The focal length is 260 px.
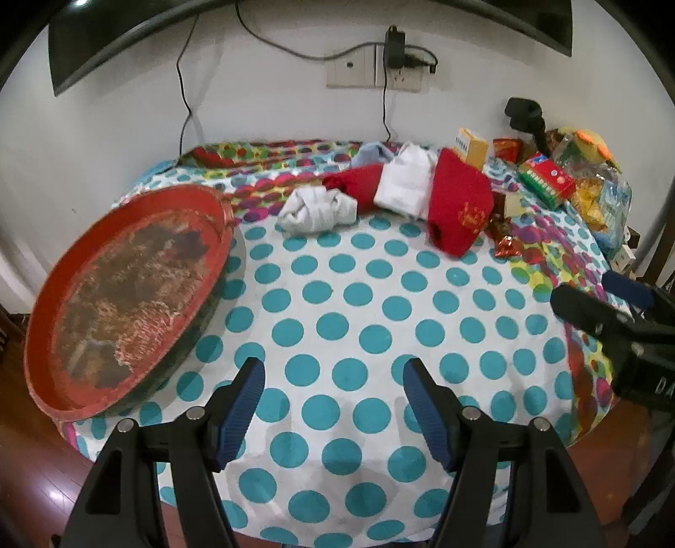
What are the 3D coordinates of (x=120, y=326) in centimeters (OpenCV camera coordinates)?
(-21.4, 3.6, 19.4)

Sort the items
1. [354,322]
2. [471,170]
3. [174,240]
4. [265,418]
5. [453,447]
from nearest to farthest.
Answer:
[453,447], [265,418], [354,322], [471,170], [174,240]

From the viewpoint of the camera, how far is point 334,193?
243mm

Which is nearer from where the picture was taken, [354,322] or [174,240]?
[354,322]

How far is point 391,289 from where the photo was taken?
21.7 centimetres

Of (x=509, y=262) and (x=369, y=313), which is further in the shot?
(x=509, y=262)

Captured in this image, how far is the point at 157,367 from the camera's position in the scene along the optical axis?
0.143 meters

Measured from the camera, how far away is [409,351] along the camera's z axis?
0.592 feet

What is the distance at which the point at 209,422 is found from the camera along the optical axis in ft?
0.219

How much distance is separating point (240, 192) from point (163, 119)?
279 millimetres

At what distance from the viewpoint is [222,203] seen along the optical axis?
0.243 metres

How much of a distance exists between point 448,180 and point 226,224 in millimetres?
217

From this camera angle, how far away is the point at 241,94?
34.1 centimetres

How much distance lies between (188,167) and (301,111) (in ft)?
0.738

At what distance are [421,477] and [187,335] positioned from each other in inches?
7.33

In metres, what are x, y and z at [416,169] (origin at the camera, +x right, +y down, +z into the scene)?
(0.087, -0.126, 0.238)

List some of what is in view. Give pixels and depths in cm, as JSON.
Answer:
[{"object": "white sock", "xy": [405, 181], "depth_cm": 24.3}, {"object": "dotted tablecloth", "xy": [359, 321], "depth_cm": 19.8}, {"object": "round red tray", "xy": [127, 295], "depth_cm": 21.9}]

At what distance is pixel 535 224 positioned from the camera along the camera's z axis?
0.254 m
